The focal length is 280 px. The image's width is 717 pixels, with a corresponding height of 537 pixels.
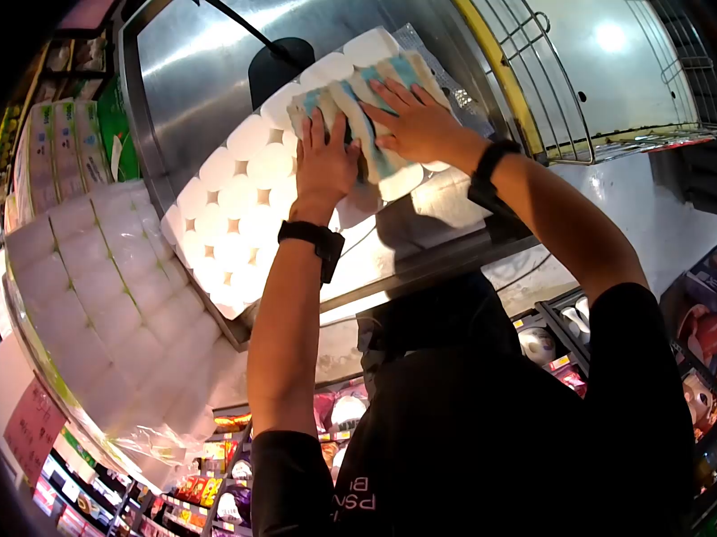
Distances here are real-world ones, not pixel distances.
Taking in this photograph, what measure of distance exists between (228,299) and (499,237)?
58.8 cm

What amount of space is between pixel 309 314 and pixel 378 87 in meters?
0.337

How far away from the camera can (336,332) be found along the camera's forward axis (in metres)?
1.552

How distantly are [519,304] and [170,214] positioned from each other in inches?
61.27

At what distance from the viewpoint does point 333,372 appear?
5.206 ft

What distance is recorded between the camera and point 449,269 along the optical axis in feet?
1.792

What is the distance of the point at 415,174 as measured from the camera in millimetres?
411

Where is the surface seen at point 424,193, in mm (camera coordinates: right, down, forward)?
(130, -154, 534)

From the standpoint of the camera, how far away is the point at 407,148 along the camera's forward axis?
0.342 metres

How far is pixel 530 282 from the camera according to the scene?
1.248m

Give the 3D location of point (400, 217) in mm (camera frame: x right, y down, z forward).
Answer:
(87, -108, 571)

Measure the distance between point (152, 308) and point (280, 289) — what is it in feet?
1.418

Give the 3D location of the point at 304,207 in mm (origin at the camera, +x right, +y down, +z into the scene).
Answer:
(-66, -74, 323)

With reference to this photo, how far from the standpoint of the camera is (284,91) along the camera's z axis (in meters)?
0.378

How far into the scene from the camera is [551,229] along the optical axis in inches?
8.69

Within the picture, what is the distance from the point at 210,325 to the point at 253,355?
1.498 ft

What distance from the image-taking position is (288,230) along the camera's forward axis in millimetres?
309

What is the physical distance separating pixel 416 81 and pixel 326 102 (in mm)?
140
